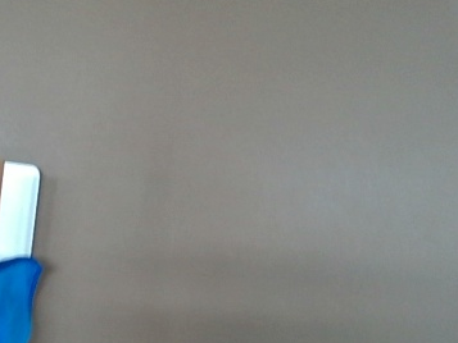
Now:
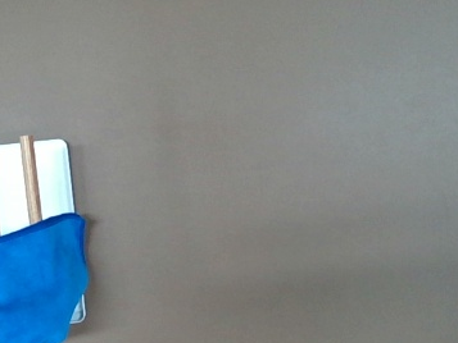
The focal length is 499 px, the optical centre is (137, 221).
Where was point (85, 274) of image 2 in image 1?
[28, 330]
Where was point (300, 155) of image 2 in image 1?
[296, 242]
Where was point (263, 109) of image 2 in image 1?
[267, 184]
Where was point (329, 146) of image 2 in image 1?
[327, 239]
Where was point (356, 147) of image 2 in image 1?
[354, 247]
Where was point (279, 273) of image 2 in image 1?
out of view
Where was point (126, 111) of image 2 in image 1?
[116, 152]
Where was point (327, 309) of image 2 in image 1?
out of view
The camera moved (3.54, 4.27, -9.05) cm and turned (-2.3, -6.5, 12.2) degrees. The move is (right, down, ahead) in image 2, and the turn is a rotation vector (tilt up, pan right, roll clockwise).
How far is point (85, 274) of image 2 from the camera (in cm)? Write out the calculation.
In image 1: (28, 330)
Lens distortion: small
Without the rotation = (28, 330) rotated by (2.3, 6.5, -12.2) degrees = (109, 322)
Disparity in y = 322 - 274 = 48 px
Pixels from centre = 322 - 221 = 101 px
Depth = (focal length * move down - pixels from centre * move ahead) / disparity = (499 * 4.27 - 101 * (-9.05)) / 48 = (2130.73 - (-914.05)) / 48 = 3044.78 / 48 = 63.4 cm
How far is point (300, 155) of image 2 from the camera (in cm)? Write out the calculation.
In image 1: (296, 242)
Lens distortion: small
Without the rotation = (296, 242) rotated by (2.3, 6.5, -12.2) degrees = (359, 181)
Disparity in x = 359 - 300 = 59 px
Pixels from centre = 359 - 137 = 222 px
Depth = (focal length * move right - pixels from centre * move ahead) / disparity = (499 * 3.54 - 222 * (-9.05)) / 59 = (1766.46 - (-2009.1)) / 59 = 3775.56 / 59 = 64.0 cm
